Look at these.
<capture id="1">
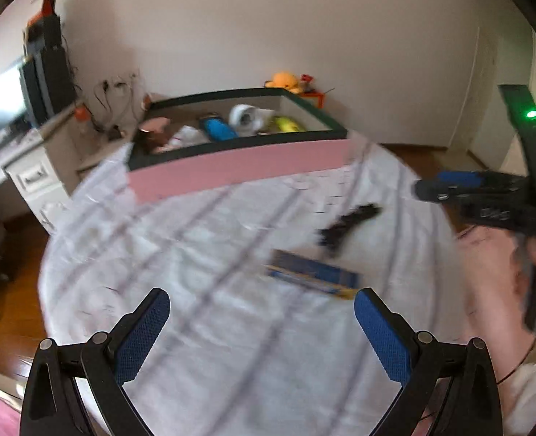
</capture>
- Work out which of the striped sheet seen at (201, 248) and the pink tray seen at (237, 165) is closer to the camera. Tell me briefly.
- The striped sheet is nearer the lens.
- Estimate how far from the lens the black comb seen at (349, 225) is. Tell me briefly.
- Maybe 219 mm.
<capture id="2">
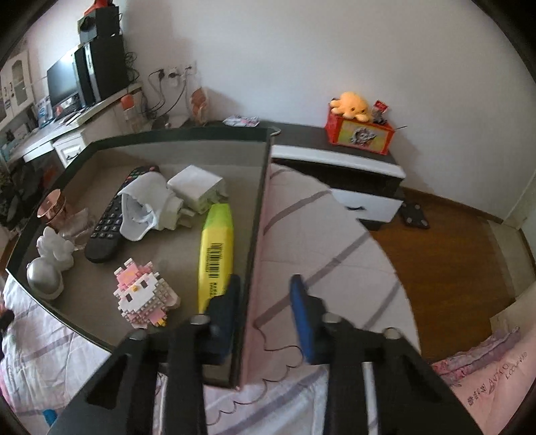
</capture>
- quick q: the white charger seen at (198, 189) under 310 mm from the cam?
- Yes.
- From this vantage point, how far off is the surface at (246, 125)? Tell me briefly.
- 967 mm or so.
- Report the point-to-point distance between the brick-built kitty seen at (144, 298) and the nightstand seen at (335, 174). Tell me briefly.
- Best guess: 939 mm.
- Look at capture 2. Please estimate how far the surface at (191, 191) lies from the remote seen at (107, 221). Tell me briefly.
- It comes to 95 mm.
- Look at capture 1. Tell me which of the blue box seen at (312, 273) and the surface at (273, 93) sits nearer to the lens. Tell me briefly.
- The blue box seen at (312, 273), by the look of it.
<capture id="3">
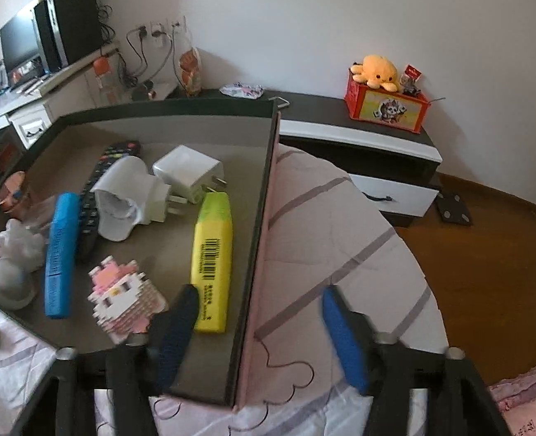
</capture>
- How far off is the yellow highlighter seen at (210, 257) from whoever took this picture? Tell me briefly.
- 157 mm.
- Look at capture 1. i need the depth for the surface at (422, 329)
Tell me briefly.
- 141 mm or so.
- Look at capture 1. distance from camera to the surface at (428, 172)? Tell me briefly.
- It's 1789 mm away.
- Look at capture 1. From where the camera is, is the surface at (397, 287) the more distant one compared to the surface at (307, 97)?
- No.
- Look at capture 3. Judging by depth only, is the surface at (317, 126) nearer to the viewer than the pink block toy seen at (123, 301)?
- No.
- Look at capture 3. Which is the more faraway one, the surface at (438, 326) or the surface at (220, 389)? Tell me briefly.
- It's the surface at (438, 326).
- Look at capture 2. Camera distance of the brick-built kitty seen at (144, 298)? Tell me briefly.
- Close to 116 mm.
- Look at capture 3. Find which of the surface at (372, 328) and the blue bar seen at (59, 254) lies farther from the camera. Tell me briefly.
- I think the blue bar seen at (59, 254).
